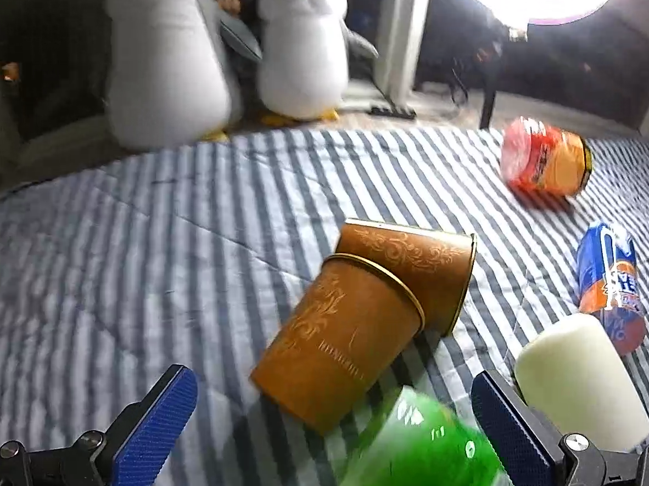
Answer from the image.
far object the green bottle vs the cup near [352, 322] ... The cup.
the cup near [352, 322] breadth ... 0.057 m.
the cup near [352, 322] length estimate ... 0.088 m.
